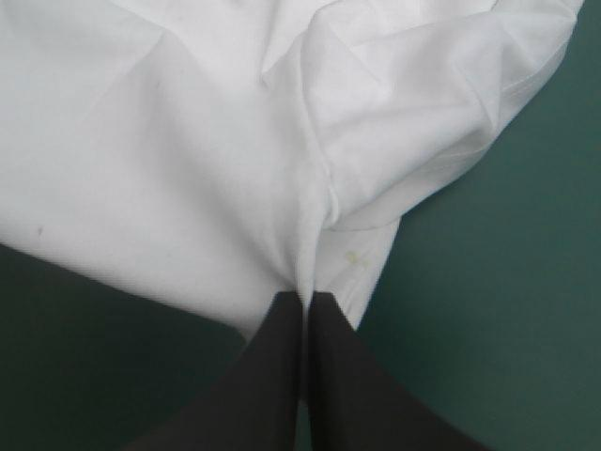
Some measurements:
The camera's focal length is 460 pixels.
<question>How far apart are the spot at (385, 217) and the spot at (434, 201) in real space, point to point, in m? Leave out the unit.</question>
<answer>0.030</answer>
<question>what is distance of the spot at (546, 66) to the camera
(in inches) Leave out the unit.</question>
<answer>8.2</answer>
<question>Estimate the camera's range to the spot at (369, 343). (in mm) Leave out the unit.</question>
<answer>210</answer>
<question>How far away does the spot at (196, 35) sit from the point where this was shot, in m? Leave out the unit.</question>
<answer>0.220</answer>
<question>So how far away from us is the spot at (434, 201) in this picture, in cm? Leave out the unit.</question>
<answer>21.6</answer>
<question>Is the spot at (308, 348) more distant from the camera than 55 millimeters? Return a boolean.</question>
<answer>True</answer>
